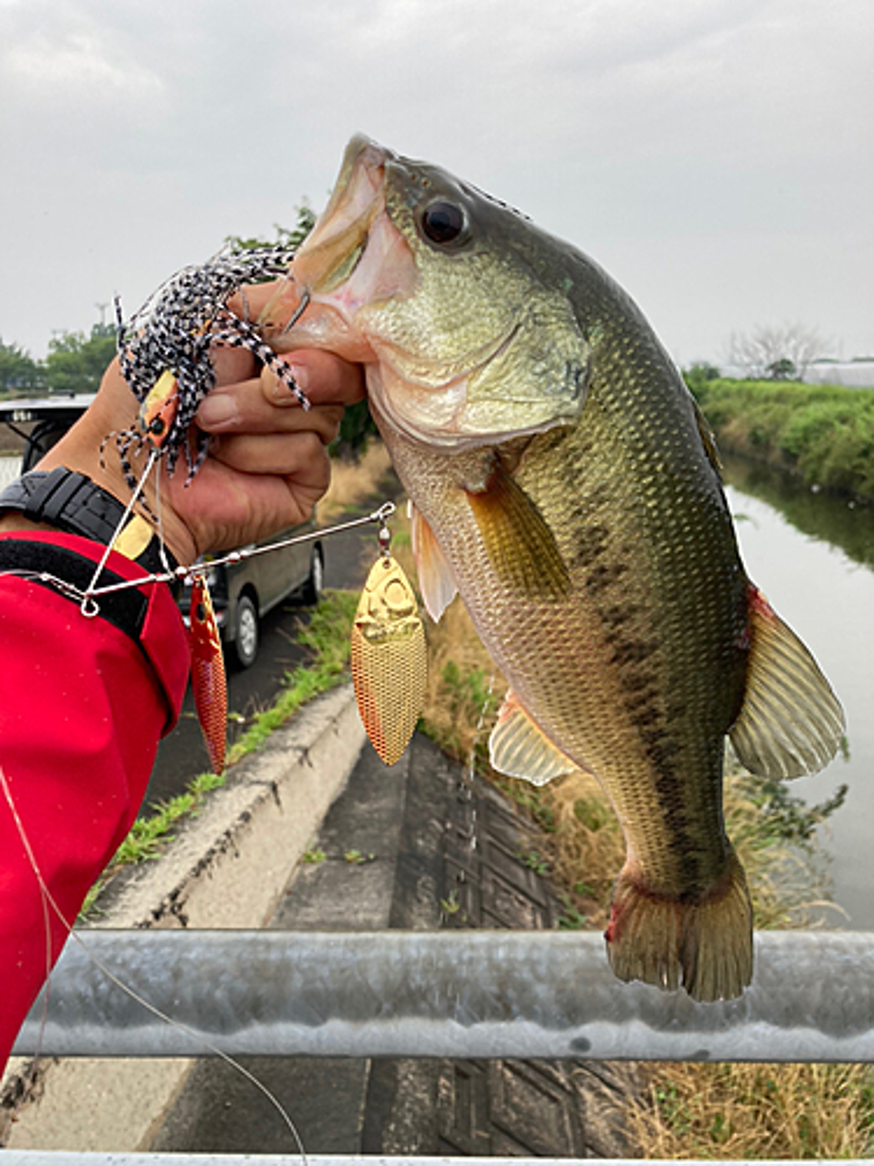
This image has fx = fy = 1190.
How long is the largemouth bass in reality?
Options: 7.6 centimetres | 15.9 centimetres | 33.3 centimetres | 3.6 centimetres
33.3 centimetres
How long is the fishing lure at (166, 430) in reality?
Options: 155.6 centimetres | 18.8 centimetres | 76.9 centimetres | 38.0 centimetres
18.8 centimetres
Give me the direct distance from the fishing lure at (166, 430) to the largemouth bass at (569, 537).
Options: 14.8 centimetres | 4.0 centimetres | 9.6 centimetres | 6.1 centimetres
14.8 centimetres
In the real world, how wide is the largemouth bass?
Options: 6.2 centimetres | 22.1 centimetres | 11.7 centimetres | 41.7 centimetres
11.7 centimetres
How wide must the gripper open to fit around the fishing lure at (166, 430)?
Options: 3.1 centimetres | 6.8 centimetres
6.8 centimetres
